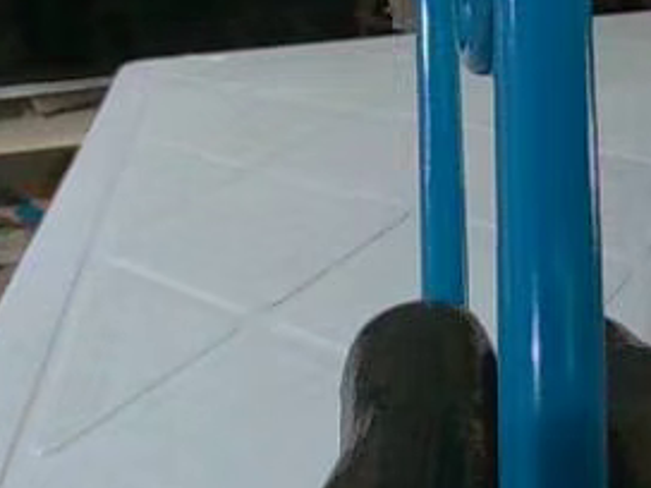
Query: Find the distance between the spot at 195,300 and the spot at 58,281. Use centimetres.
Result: My estimate is 6.0 centimetres.
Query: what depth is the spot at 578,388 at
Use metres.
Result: I'd say 0.061 metres.
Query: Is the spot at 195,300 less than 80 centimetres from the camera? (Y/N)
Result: Y
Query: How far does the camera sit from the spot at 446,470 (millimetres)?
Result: Its depth is about 65 millimetres.
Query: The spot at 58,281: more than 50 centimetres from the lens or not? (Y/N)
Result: N
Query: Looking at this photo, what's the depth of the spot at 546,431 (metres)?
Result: About 0.060 metres from the camera.
